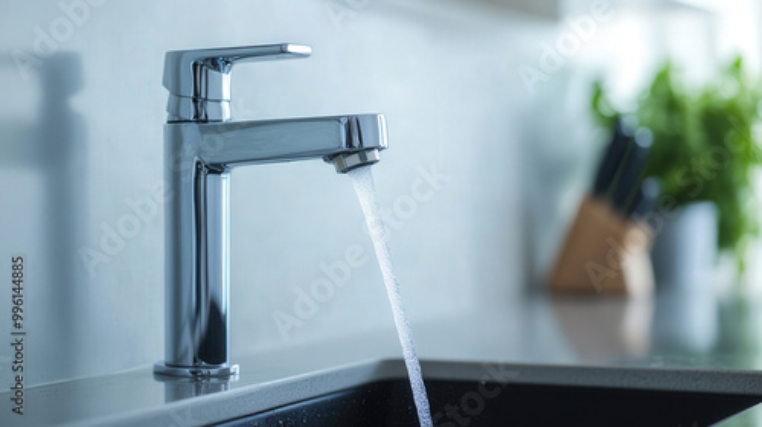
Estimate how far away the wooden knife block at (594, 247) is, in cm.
187.0
